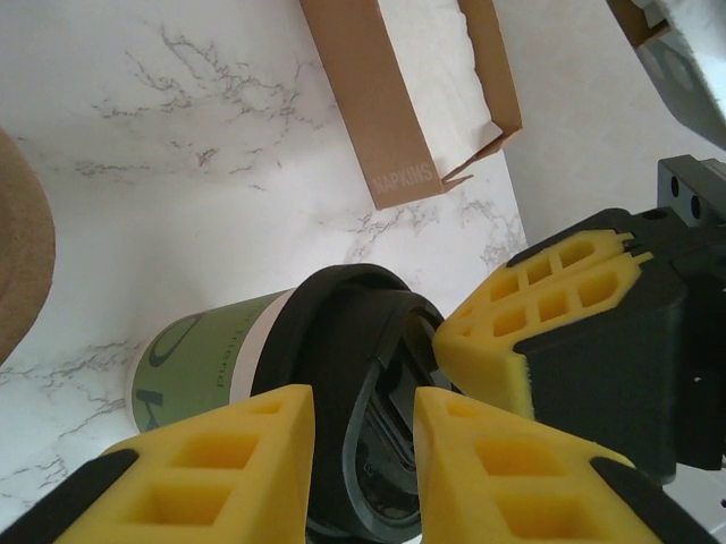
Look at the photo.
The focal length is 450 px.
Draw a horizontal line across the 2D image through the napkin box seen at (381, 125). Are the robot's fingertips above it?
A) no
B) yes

A) no

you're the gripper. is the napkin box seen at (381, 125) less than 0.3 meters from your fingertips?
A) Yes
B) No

A) Yes

